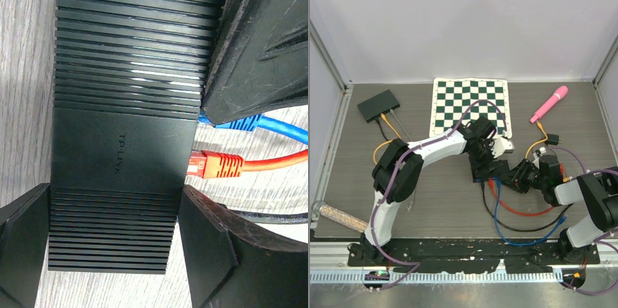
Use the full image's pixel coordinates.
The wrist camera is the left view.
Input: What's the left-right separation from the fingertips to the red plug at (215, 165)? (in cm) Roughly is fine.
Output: 5 cm right, roughly.
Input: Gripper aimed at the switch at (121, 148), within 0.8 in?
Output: No
